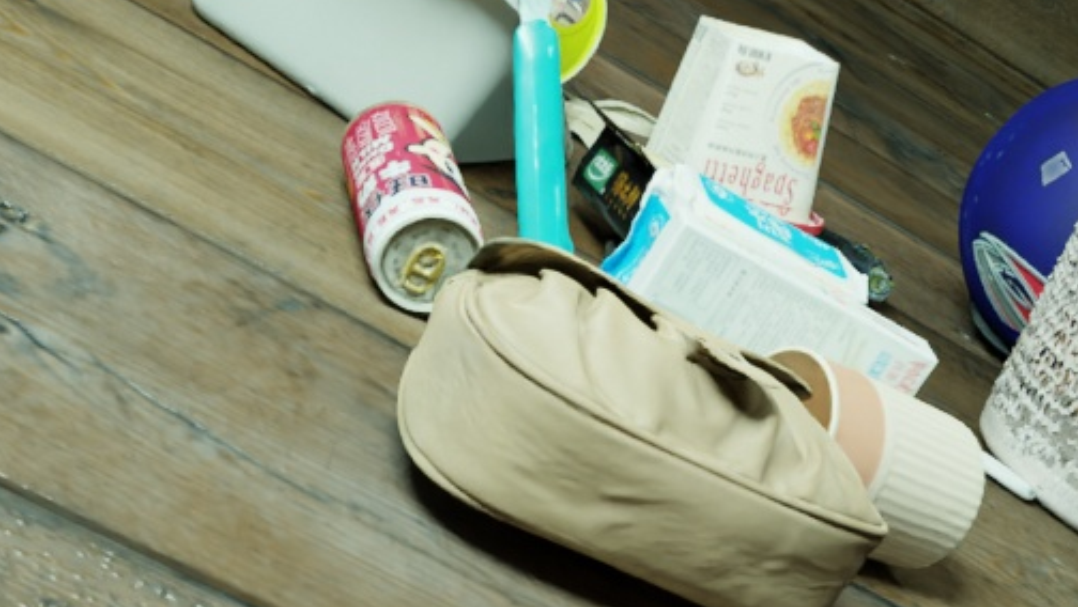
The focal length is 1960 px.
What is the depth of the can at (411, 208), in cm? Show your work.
Opposite edges: (362, 111), (430, 311)
Actual size ≈ 10.0 cm
Apparent size = √((430 - 362)² + (311 - 111)²) = 211 px
Depth = focal length · actual size / apparent size = 1960 · 10.0 / 211 = 92.9 cm
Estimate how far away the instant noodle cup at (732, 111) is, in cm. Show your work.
Opposite edges: (670, 85), (824, 146)
Actual size ≈ 10.6 cm
Apparent size = √((824 - 670)² + (146 - 85)²) = 166 px
Depth = focal length · actual size / apparent size = 1960 · 10.6 / 166 = 125.2 cm
